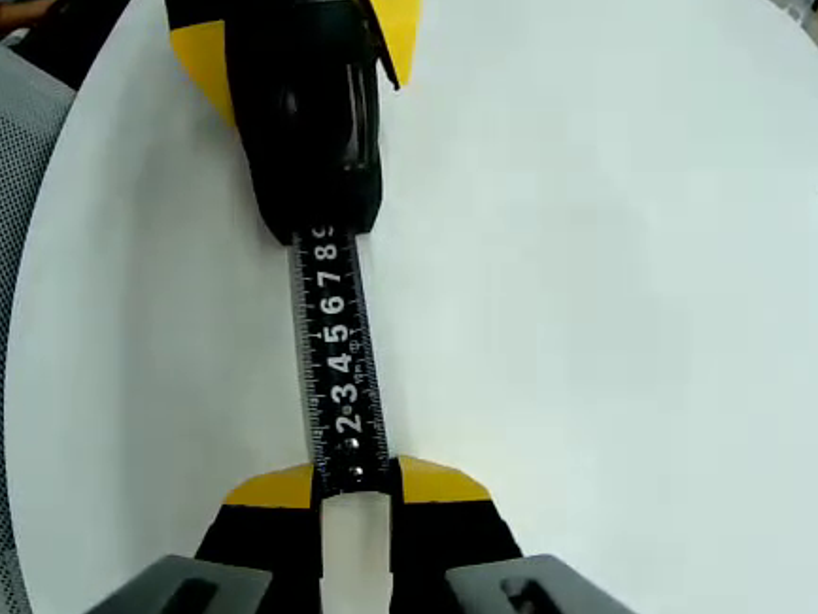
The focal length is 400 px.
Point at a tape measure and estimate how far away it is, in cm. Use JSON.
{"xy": [340, 386], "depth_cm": 12.4}
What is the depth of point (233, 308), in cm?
14.7
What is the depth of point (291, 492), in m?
0.085
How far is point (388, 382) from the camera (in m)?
0.133
